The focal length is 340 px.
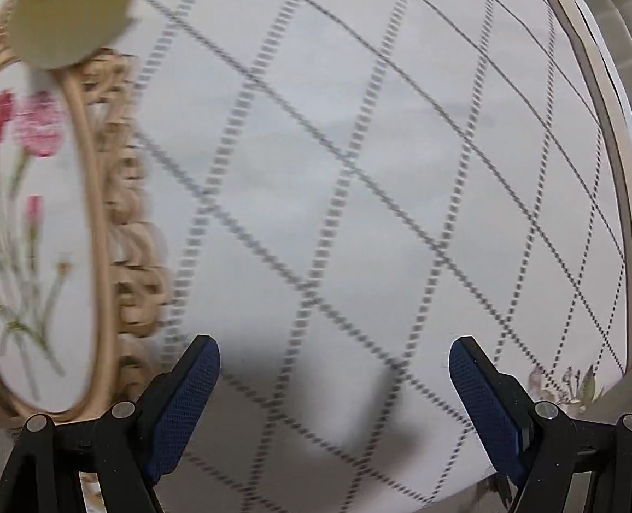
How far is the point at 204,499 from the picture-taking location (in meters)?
0.152

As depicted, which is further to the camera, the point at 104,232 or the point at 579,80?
the point at 579,80

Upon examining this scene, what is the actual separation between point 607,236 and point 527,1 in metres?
0.184

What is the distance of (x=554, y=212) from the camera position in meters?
0.165

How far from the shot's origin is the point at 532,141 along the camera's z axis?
0.161m

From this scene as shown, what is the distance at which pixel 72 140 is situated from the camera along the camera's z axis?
13.4 centimetres

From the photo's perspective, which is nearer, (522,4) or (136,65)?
(136,65)

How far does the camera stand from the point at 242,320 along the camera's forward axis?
5.87 inches

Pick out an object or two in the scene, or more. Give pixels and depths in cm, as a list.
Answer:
- cloth [391,152]: 15.2 cm

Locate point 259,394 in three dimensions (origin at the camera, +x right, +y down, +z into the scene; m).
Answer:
(-0.028, 0.066, 0.152)

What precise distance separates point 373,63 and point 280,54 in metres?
0.047

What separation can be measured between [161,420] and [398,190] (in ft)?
0.442

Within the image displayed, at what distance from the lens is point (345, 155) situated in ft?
0.493

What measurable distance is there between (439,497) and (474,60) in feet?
0.892

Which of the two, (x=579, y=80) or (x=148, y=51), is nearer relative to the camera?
(x=148, y=51)

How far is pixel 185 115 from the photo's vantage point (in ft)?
0.462

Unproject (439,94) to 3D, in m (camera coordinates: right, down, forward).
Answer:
(0.064, -0.085, 0.153)

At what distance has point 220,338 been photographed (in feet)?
0.487
